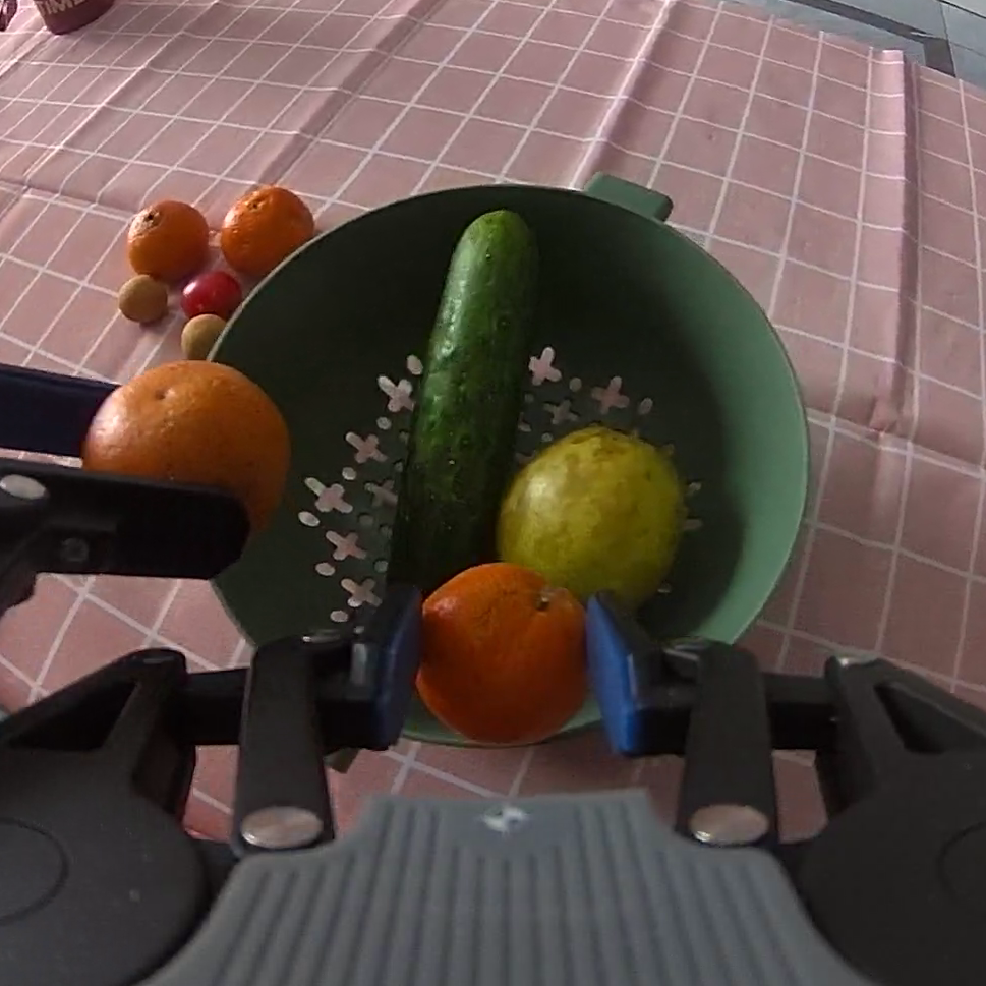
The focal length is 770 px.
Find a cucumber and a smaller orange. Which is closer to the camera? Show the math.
Cucumber: pixel (470, 399), depth ≈ 25.0 cm
Smaller orange: pixel (267, 225), depth ≈ 33.2 cm
Comparison: 25.0 < 33.2
Closer: cucumber
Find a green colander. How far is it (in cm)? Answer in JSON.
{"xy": [651, 344], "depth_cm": 28.9}
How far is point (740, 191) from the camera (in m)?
0.380
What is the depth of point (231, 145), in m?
0.413
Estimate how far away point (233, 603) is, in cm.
20.0
